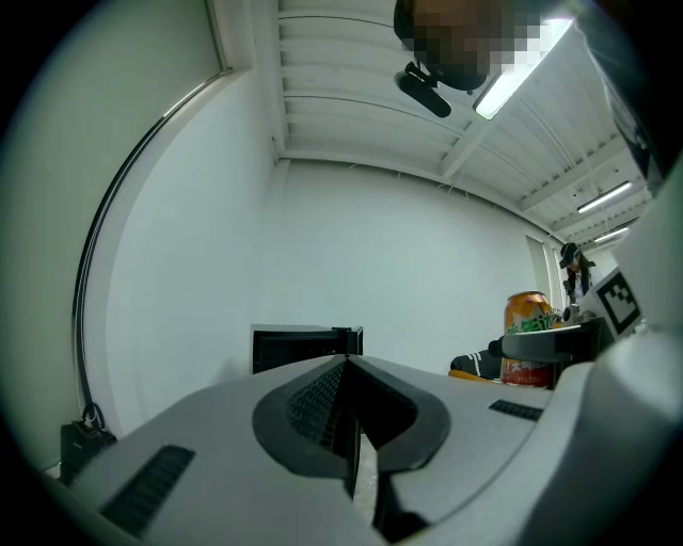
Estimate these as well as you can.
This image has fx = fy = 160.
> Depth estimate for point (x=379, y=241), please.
Roughly 158.0 centimeters.
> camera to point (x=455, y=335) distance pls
Roughly 147.0 centimeters.
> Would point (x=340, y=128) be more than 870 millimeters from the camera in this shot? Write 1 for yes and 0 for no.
1
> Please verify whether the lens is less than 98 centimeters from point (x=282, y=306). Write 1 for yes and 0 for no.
0
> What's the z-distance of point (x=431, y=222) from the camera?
Roughly 173.1 centimeters.
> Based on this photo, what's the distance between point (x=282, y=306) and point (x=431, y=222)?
Roughly 186.5 centimeters.
